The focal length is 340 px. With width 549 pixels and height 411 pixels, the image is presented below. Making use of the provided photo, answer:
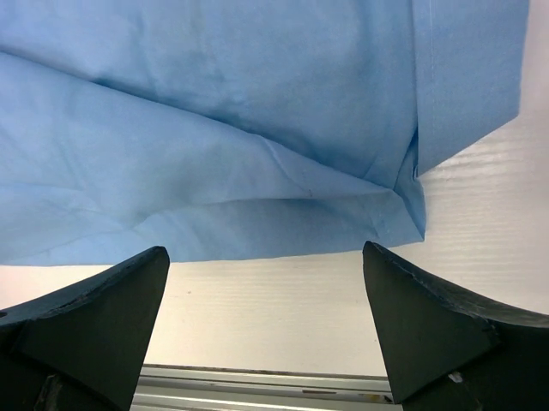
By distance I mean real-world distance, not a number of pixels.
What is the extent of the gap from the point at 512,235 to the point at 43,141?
0.947ft

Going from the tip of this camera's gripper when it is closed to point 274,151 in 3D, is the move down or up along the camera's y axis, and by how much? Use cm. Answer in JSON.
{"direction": "up", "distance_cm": 5.1}

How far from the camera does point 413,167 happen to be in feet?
0.554

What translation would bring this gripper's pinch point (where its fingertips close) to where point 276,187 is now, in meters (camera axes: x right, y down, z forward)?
(0.005, -0.031, 0.050)

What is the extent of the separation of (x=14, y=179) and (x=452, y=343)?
286 millimetres

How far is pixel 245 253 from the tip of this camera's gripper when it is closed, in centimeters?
7.7

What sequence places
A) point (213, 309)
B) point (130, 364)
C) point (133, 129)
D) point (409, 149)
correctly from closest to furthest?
point (130, 364) → point (409, 149) → point (133, 129) → point (213, 309)

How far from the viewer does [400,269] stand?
0.353 ft

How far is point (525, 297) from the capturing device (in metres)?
0.190

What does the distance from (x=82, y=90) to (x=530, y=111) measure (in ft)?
0.783

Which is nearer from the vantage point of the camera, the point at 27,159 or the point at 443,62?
the point at 443,62

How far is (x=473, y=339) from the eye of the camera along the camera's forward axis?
6.5 cm

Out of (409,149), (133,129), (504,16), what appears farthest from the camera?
(133,129)

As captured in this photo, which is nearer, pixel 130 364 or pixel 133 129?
pixel 130 364

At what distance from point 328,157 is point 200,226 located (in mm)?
98

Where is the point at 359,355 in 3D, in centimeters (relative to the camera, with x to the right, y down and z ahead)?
(5.9, 10.5, 24.0)

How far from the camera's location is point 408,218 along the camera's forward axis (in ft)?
0.612

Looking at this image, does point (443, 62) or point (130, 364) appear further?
point (443, 62)

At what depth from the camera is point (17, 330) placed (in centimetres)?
6.4

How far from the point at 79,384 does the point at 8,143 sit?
21.5 cm

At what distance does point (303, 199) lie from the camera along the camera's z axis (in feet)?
0.648

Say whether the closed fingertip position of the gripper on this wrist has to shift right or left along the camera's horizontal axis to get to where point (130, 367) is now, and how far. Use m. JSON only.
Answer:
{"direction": "left", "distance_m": 0.043}

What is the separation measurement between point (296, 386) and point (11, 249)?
262 mm

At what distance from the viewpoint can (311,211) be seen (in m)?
0.199

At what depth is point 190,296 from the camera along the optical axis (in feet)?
0.853

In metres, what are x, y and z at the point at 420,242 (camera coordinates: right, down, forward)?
(0.083, 0.020, 0.193)

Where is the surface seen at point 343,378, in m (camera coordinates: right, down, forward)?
(0.051, 0.128, 0.253)
